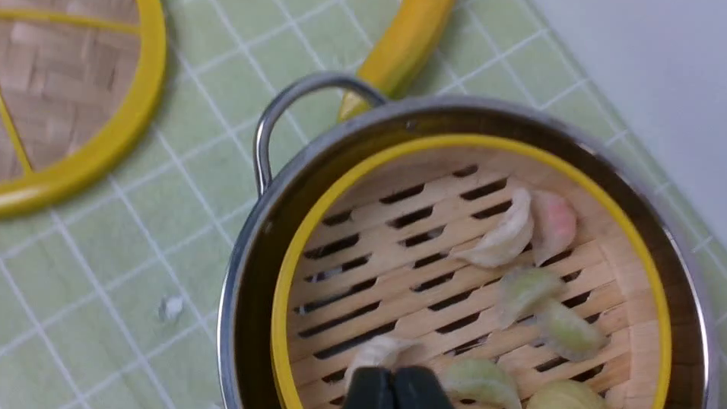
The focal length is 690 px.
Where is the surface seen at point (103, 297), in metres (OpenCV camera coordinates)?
(-0.136, 0.049, 0.358)

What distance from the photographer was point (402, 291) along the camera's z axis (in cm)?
34.2

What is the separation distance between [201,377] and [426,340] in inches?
4.88

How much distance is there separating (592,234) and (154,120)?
24.9cm

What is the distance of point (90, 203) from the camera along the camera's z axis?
371 millimetres

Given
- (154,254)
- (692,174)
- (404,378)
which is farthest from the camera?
(692,174)

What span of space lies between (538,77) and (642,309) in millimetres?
172

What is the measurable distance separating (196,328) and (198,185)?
8.2 centimetres

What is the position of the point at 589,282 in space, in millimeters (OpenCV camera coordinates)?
(117, 40, 358)

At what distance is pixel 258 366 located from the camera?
29.6 cm

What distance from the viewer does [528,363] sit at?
344 mm

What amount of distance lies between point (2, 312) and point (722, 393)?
0.399 meters

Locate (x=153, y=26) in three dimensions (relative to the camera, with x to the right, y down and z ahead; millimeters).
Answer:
(-120, -101, 397)

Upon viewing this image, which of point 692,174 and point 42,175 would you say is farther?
point 692,174

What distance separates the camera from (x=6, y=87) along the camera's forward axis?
1.222 feet

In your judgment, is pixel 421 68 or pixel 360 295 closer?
pixel 360 295

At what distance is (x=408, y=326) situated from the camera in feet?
1.112

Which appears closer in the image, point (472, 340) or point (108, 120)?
point (472, 340)

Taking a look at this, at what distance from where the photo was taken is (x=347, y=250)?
1.117 feet

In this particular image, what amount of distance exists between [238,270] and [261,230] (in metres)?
0.020

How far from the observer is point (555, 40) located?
46.2 centimetres

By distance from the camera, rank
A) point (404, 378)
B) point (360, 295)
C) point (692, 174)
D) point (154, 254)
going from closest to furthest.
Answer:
point (404, 378) < point (360, 295) < point (154, 254) < point (692, 174)

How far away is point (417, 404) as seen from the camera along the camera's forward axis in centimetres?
8.9
